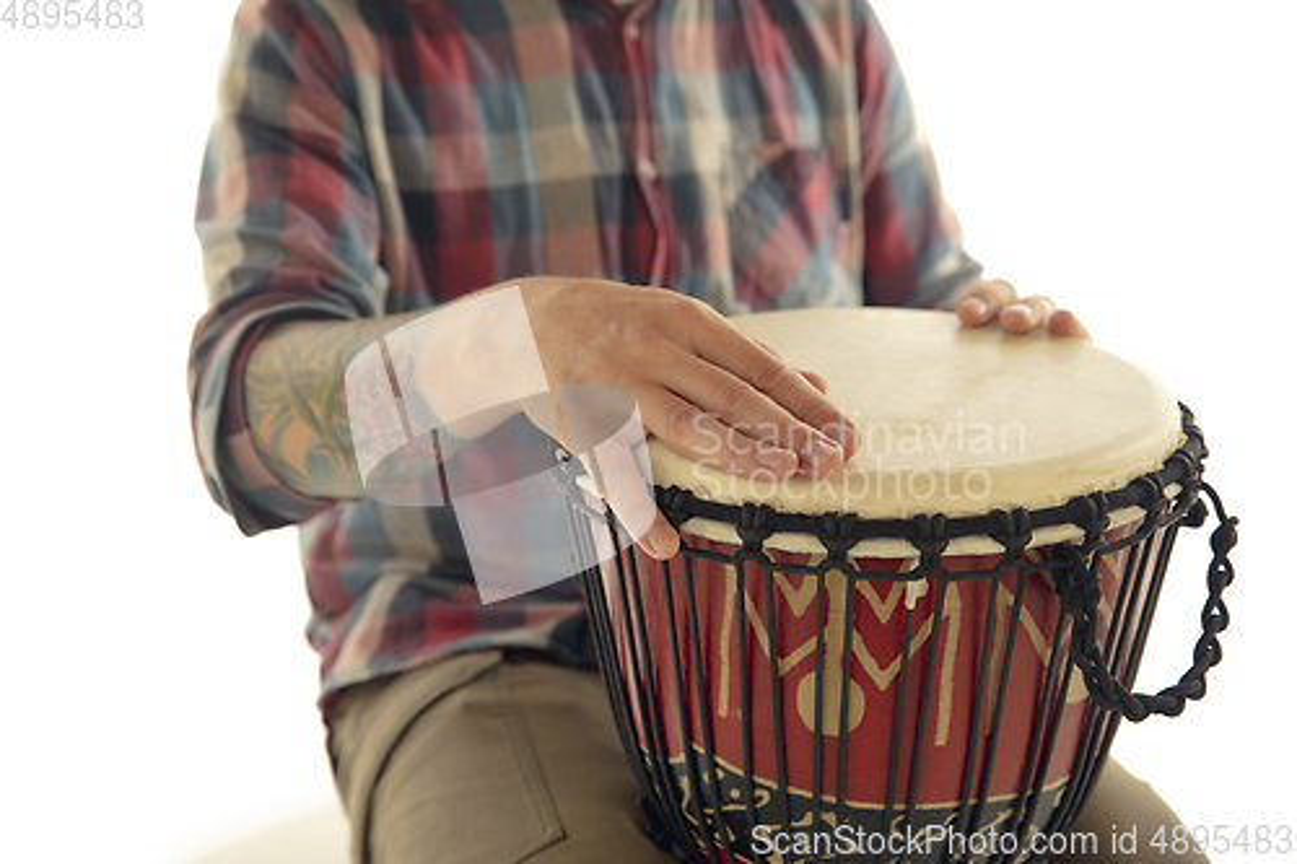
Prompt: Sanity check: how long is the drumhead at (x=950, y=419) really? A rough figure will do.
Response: Around 29 cm

